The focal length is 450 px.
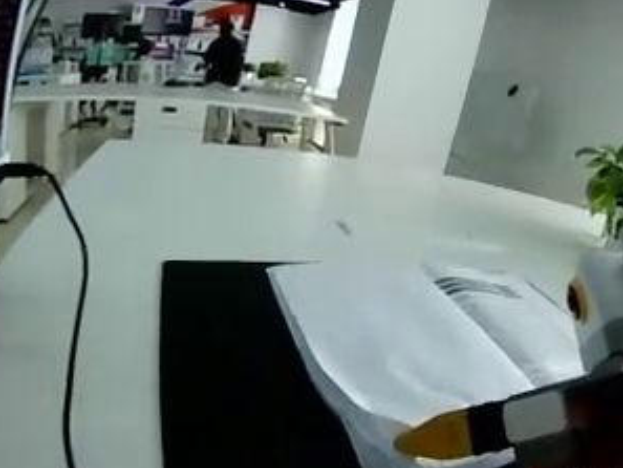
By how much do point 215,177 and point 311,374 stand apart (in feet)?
1.872

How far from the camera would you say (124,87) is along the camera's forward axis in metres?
2.672

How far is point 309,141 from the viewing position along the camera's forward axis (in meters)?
3.743

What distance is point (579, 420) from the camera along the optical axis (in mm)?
169

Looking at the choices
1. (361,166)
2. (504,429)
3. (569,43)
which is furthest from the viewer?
(569,43)

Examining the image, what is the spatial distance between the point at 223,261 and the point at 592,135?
120.67 inches

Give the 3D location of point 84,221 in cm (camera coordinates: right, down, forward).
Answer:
(-29.9, -2.8, 53.3)

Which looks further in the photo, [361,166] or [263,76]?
[263,76]

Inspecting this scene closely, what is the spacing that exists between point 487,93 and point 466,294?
355.0 cm

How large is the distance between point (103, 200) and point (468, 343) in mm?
536

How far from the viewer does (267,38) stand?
22.486 feet

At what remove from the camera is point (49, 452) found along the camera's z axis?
206mm

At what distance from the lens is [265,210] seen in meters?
0.666

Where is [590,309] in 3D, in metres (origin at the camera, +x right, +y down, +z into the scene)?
(0.150, 0.035, 0.201)

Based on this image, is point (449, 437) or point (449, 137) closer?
point (449, 437)

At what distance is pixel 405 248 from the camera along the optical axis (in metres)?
0.621

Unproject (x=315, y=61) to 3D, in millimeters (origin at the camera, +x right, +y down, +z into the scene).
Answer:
(28, -2793, 6770)

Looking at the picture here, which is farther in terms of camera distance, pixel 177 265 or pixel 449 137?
pixel 449 137

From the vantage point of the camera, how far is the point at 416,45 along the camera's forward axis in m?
2.815

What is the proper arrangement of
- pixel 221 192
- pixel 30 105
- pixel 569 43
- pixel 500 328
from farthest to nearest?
pixel 569 43
pixel 30 105
pixel 221 192
pixel 500 328

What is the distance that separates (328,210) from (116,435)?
0.538 meters

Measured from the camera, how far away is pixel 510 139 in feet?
10.632

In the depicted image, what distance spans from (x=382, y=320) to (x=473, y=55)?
312.1 cm
